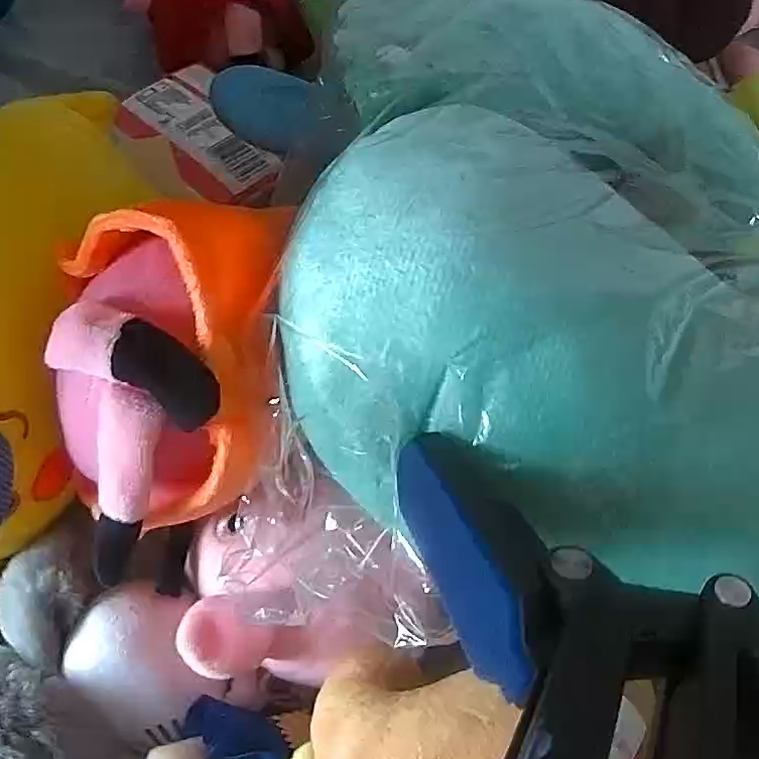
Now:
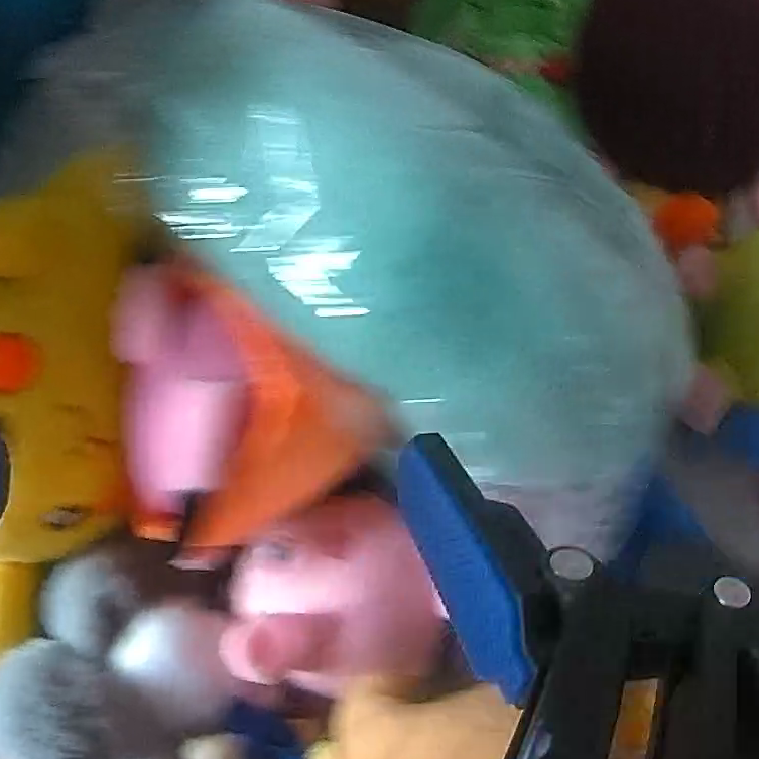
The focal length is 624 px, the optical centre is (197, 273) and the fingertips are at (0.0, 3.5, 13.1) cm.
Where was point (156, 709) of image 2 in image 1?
[109, 716]
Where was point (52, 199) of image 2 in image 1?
out of view
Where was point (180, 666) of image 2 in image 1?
[133, 666]
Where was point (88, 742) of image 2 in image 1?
[29, 758]
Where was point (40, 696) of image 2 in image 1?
out of view
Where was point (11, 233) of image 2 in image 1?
out of view
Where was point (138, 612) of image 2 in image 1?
[81, 608]
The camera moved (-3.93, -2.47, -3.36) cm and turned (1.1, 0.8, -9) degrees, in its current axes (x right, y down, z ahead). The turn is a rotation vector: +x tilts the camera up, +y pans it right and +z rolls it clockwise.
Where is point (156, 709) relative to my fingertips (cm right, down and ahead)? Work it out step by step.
Match in image 1: (109, 716)
Lens distortion: too large to triangulate
Estimated depth ≈ 19.6 cm
Right of the camera ≈ -1.6 cm
Down from the camera ≈ 16.7 cm
From the fingertips = (right, down, depth) - fingertips = (-1.6, 16.7, 19.6) - (0.0, 3.5, 13.1) = (-1.6, 13.2, 6.5) cm
Is that point where the fingertips would close? no
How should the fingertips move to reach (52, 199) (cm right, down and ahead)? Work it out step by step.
Match in image 1: out of view, so can't triangulate
Estimated depth ≈ 26.8 cm
Right of the camera ≈ -6.4 cm
Down from the camera ≈ -3.3 cm
From the fingertips = (right, down, depth) - fingertips = (-6.4, -3.3, 26.8) - (0.0, 3.5, 13.1) = (-6.4, -6.8, 13.7) cm
Is that point where the fingertips would close? no
